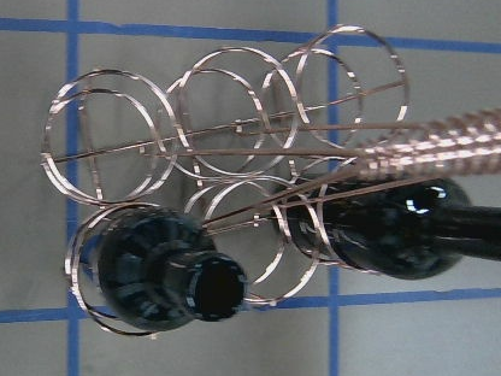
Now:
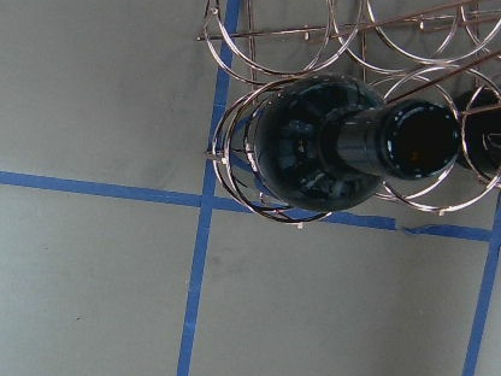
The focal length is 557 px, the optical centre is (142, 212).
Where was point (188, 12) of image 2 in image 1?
[29, 140]
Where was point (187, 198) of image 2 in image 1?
[52, 313]
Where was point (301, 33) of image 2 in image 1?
[137, 147]
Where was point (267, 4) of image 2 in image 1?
[102, 125]
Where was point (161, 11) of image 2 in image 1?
[4, 141]
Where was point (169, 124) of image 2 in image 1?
[25, 246]
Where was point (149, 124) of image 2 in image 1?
[6, 248]
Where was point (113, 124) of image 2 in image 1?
out of view
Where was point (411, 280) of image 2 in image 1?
[268, 353]
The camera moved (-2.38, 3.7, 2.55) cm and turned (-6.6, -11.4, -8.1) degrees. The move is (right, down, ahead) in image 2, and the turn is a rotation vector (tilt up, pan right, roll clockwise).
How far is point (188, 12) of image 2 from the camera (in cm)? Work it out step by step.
In image 1: (29, 140)
Lens distortion: small
Corrected for the turn = (29, 140) rotated by (6.6, 11.4, 8.1) degrees = (156, 68)
Disparity in y = 68 - 12 = 56 px
Pixels from centre = 68 - 212 = -144 px
Depth = (focal length × move down - pixels from centre × move ahead) / disparity = (557 × 3.7 - (-144) × 2.55) / 56 = (2060.9 - (-367.2)) / 56 = 2428.1 / 56 = 43.4 cm
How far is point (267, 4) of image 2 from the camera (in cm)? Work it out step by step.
In image 1: (102, 125)
Lens distortion: small
Corrected for the turn = (102, 125) rotated by (6.6, 11.4, 8.1) degrees = (231, 60)
Disparity in y = 60 - 4 = 56 px
Pixels from centre = 60 - 212 = -152 px
Depth = (focal length × move down - pixels from centre × move ahead) / disparity = (557 × 3.7 - (-152) × 2.55) / 56 = (2060.9 - (-387.6)) / 56 = 2448.5 / 56 = 43.7 cm
